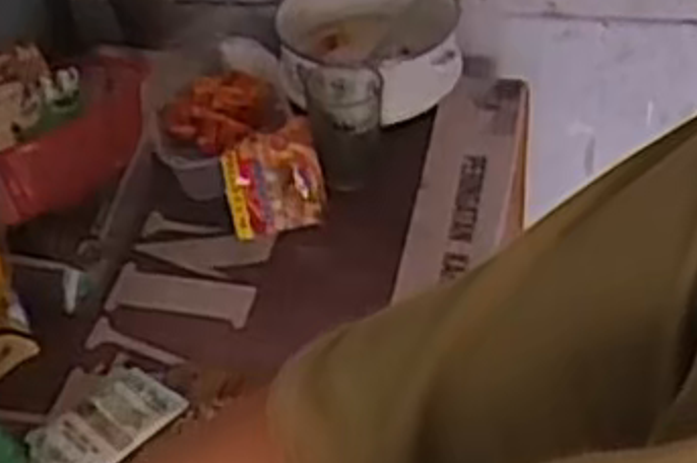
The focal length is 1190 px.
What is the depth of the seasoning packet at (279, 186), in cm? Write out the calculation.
Edge pixels: (261, 132), (286, 232)
True size ≈ 8.5 cm
Size in the image = √((286 - 261)² + (232 - 132)²) = 103 px
Depth = focal length × true size / size in the image = 1190 × 8.5 / 103 = 98.2 cm
